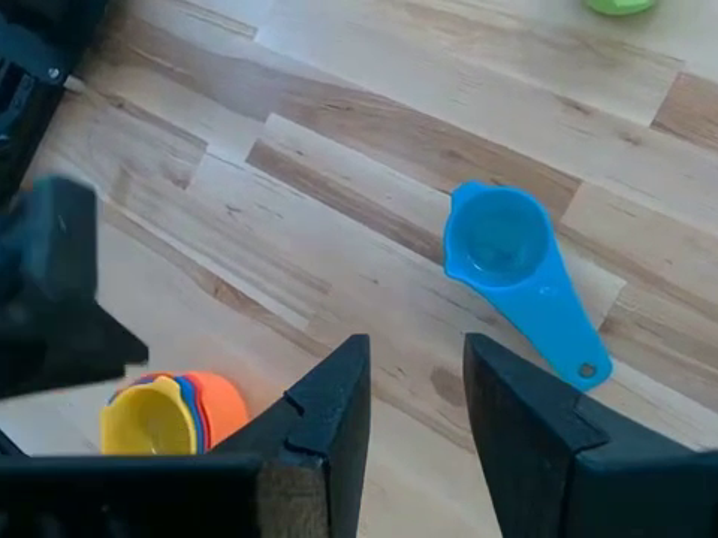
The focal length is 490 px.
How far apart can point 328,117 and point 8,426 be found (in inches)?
15.56

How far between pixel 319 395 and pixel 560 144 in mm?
280

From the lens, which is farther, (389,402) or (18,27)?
(18,27)

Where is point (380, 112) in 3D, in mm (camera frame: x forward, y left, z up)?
(347, -16, 112)

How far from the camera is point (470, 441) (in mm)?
300

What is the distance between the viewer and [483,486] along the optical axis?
0.294m

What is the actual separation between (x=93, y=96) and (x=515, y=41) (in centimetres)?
37.2

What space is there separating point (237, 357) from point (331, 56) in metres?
0.238

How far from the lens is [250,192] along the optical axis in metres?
0.379

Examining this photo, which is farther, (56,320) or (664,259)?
(664,259)

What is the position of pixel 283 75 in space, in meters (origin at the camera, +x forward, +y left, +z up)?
(0.380, 0.058, 0.151)

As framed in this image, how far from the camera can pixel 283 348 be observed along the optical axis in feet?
1.159

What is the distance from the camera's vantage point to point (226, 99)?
0.397m

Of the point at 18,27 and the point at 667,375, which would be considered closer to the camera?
the point at 667,375

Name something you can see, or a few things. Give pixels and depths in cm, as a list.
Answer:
- loose teal cup [513, 269]: 29.0 cm

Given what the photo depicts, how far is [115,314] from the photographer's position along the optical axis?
0.413 meters

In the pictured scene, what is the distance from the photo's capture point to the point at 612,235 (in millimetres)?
284

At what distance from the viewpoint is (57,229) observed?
0.550 ft
